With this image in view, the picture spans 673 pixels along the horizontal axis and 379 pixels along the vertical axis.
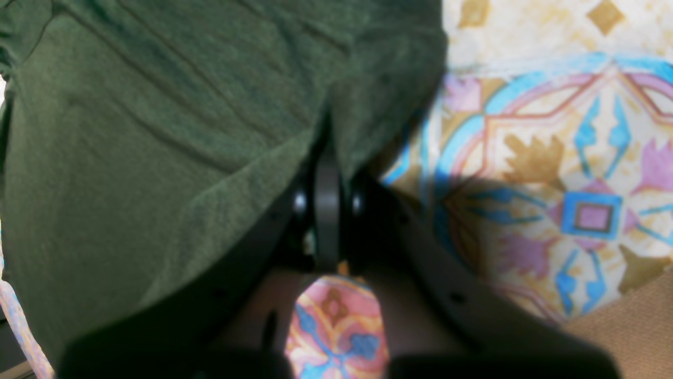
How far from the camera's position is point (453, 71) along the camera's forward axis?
0.314 ft

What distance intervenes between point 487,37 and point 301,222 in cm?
8.3

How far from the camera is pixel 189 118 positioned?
0.490ft

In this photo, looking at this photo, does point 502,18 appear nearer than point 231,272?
No

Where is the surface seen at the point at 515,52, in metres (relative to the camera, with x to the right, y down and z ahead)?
(0.055, -0.042, 0.088)

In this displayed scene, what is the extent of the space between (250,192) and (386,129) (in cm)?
7.2

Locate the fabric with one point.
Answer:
[157, 132]

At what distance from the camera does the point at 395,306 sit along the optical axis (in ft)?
0.257

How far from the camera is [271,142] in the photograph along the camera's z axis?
13.1cm

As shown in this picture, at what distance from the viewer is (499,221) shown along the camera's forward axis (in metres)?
0.098

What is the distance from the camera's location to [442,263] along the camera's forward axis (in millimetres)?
67

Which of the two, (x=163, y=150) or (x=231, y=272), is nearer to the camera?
(x=231, y=272)

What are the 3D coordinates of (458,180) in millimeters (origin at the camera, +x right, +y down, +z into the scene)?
(43, -3, 101)

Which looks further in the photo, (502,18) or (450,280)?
(502,18)

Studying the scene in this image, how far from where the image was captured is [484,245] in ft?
0.334

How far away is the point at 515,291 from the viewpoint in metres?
0.100
